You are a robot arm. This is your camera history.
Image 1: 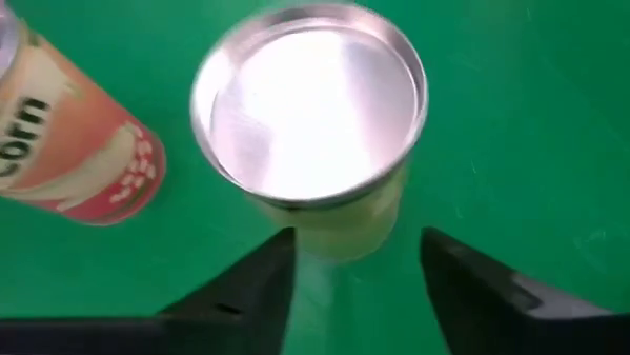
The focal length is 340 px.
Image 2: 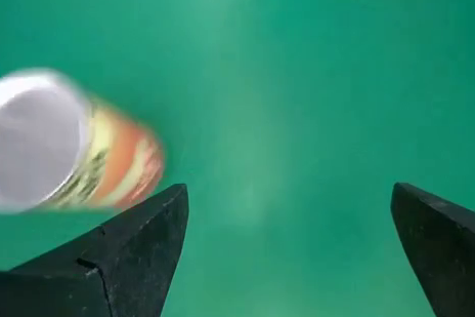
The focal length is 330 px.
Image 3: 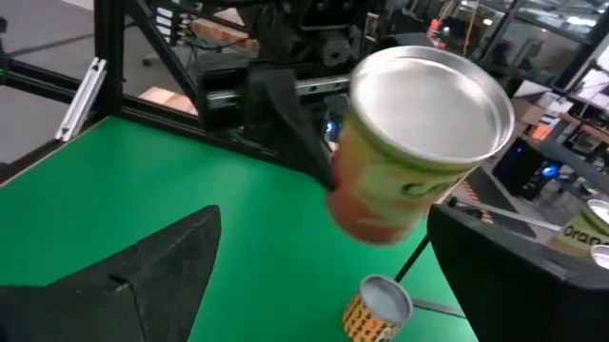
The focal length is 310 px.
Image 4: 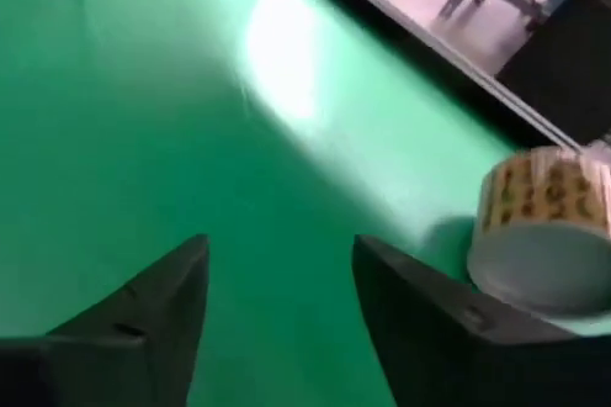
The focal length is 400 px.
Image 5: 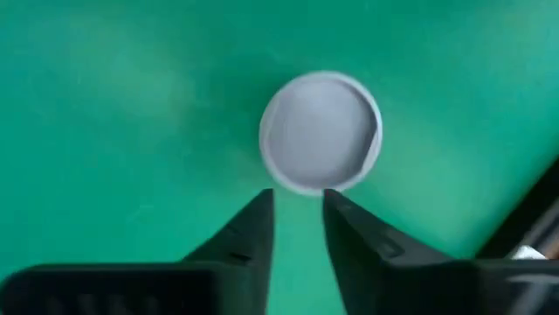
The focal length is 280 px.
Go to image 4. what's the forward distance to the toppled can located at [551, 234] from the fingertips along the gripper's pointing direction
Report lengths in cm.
Roughly 7 cm.
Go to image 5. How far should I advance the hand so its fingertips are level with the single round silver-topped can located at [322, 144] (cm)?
About 6 cm.
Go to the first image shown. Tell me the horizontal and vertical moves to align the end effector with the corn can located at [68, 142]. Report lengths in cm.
Shift 12 cm left and 2 cm up.
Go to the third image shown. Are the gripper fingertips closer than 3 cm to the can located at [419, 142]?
no
